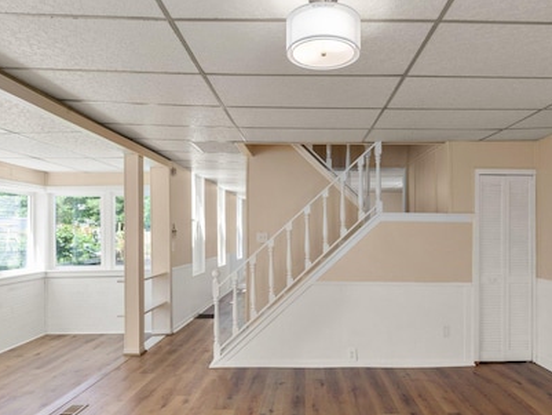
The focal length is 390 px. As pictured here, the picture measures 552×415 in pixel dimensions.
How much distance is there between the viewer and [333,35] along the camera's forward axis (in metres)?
1.52

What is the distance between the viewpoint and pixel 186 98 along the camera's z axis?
298 cm

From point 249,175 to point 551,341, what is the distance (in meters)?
3.94

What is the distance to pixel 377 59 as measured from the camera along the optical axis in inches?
86.1

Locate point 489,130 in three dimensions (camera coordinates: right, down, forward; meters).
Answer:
(2.06, -0.74, 3.53)

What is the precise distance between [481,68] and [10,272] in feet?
20.0

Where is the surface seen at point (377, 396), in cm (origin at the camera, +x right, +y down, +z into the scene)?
(90, 165, 323)

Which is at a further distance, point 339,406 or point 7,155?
point 7,155

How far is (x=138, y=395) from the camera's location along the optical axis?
3533 mm

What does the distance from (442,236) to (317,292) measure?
1464mm

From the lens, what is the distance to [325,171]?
5088mm

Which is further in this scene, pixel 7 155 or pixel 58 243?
pixel 58 243

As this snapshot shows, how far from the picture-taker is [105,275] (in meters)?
6.01

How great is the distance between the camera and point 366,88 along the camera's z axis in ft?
8.62

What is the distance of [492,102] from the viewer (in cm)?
279

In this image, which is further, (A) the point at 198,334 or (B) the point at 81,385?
(A) the point at 198,334

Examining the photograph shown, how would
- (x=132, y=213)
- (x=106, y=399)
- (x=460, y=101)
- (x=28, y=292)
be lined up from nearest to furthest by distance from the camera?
(x=460, y=101), (x=106, y=399), (x=132, y=213), (x=28, y=292)

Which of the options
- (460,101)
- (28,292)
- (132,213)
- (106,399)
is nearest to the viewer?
(460,101)

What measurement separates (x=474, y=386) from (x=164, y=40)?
366 centimetres

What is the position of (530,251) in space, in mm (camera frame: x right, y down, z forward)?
(2763, 477, 3855)

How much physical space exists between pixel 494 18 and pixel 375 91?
101 centimetres

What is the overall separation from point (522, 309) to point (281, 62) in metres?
3.62

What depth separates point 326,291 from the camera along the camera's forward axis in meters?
4.04
